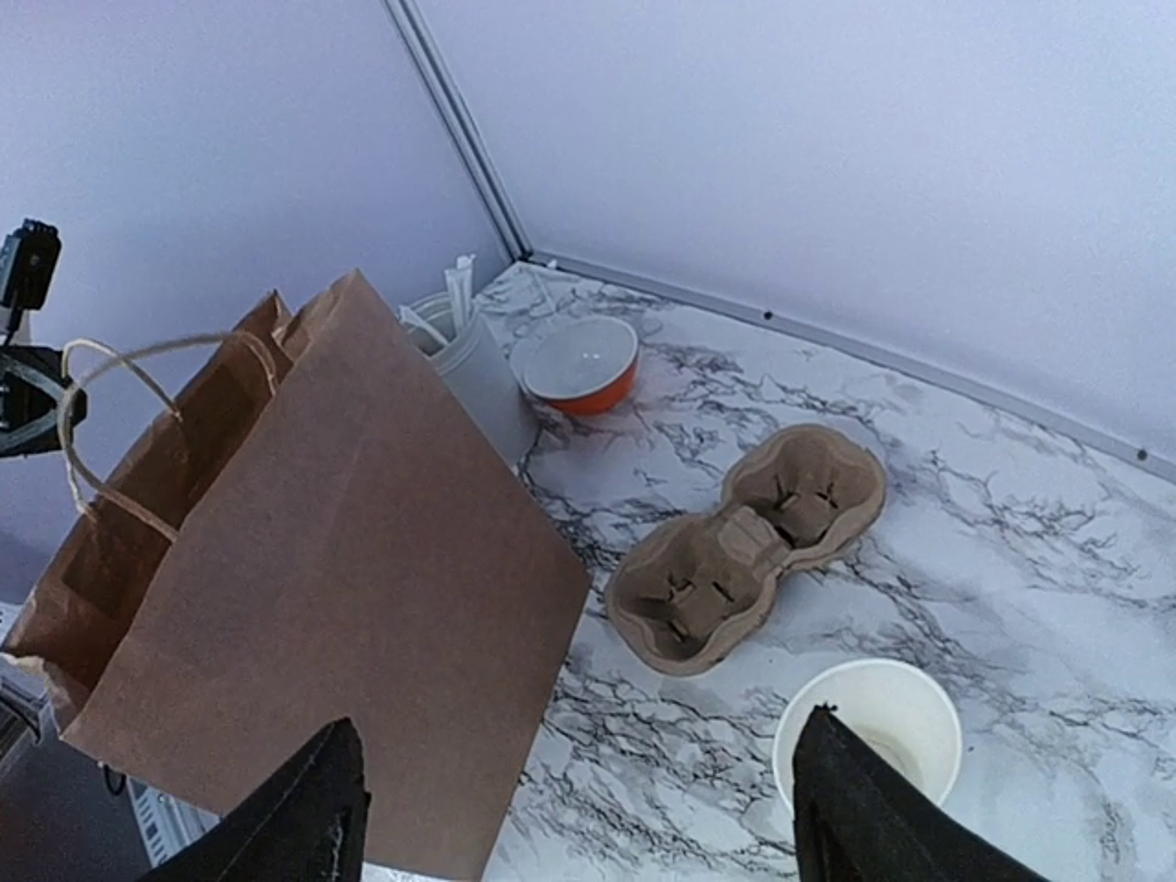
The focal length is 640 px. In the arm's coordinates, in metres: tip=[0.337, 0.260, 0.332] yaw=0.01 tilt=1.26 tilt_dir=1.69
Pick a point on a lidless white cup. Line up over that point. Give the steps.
Lidless white cup: pixel (892, 706)
Spot straight below the gripper: (750, 877)
Gap right in the picture: about 0.089 m
Gap up in the picture: about 0.063 m
Picture right, in the arm's axes = (cos(yaw), sin(yaw)) = (cos(0.01), sin(0.01)) = (1.000, 0.010)
Picture up, in the arm's axes = (-sin(yaw), cos(yaw)) = (-0.010, 1.000)
Move = gap right * picture right + gap up * picture up = 0.089 * (1.000, 0.010) + 0.063 * (-0.010, 1.000) = (0.088, 0.064) m
Goal = tip + move = (0.337, 0.260) + (0.088, 0.064) = (0.425, 0.324) m
Length of the move = sqrt(0.088^2 + 0.064^2) = 0.109 m
Lined up to begin with (within 0.02 m)? 0.109 >= 0.02, so no
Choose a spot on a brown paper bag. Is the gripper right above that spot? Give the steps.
Brown paper bag: pixel (361, 568)
Spot straight below the gripper: (750, 877)
Gap right in the picture: about -0.139 m
Gap up in the picture: about 0.125 m
Picture right, in the arm's axes = (cos(yaw), sin(yaw)) = (cos(0.01), sin(0.01)) = (1.000, 0.010)
Picture up, in the arm's axes = (-sin(yaw), cos(yaw)) = (-0.010, 1.000)
Move = gap right * picture right + gap up * picture up = -0.139 * (1.000, 0.010) + 0.125 * (-0.010, 1.000) = (-0.140, 0.124) m
Goal = tip + move = (0.337, 0.260) + (-0.140, 0.124) = (0.197, 0.384) m
Length of the move = sqrt((-0.140)^2 + 0.124^2) = 0.187 m
Lined up (within 0.02 m)? 0.187 >= 0.02, so no
